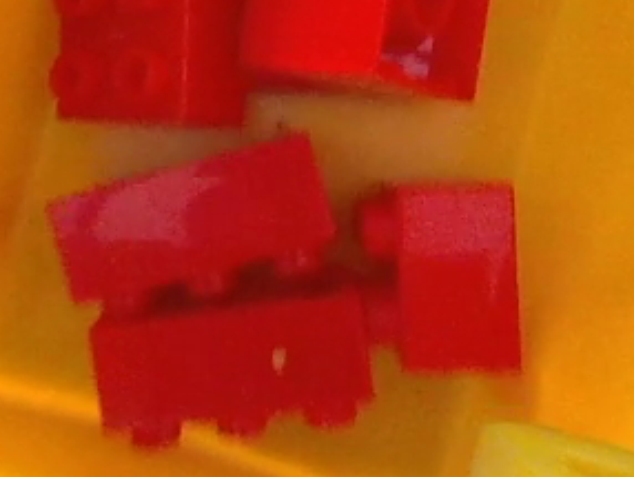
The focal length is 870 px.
> camera to the spot at pixel column 597, row 453 distance pls
Tell me briefly.
The camera is 9.0 centimetres from the spot at pixel column 597, row 453.
> If I'm looking through this camera, how far away is the spot at pixel column 78, row 349? Tell me briefly.
Maybe 18.0 centimetres.
> Checking: how far is the spot at pixel column 47, row 27 from my camera right now? Tell me briefly.
Around 15.9 centimetres.
> What depth does the camera see the spot at pixel column 78, row 171 at? Tell me briefly.
The spot at pixel column 78, row 171 sits about 17.8 centimetres away.
